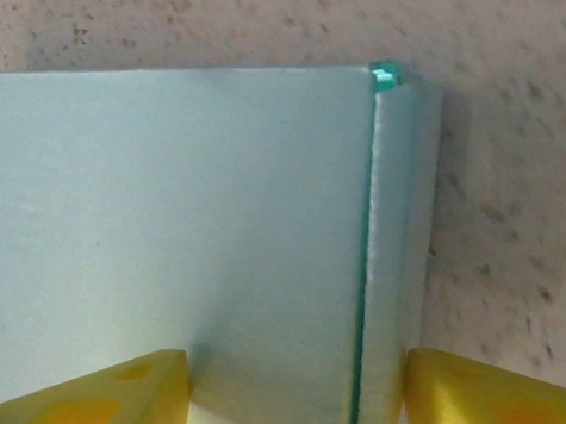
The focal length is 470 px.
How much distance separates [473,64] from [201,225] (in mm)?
69

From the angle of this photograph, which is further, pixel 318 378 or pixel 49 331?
pixel 49 331

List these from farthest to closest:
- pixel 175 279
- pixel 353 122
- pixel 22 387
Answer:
pixel 22 387 → pixel 175 279 → pixel 353 122

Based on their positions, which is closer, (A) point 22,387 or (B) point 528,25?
(B) point 528,25

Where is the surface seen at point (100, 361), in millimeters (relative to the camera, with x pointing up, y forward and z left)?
(-35, 109, 42)

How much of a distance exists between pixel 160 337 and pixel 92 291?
2.1cm

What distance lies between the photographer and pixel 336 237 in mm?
80

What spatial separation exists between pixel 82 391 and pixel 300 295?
3.9 centimetres

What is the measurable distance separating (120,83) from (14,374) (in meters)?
0.084

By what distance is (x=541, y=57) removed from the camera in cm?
9.5

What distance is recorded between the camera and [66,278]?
111 mm

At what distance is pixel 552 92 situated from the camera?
0.095 metres

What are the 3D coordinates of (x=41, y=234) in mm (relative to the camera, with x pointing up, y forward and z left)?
(-5, 112, 58)

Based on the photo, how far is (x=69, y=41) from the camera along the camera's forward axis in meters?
0.156

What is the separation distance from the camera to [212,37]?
5.14 inches

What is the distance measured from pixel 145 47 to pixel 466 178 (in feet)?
0.331

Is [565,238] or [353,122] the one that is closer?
[353,122]

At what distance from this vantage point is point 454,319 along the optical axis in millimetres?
114

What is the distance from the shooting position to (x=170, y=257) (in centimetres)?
9.6

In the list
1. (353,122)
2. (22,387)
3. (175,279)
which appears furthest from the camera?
(22,387)

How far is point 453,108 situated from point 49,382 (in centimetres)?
11.9

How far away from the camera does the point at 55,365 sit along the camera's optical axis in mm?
117

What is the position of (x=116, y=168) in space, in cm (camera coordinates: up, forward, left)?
(0.9, 9.9, 3.5)
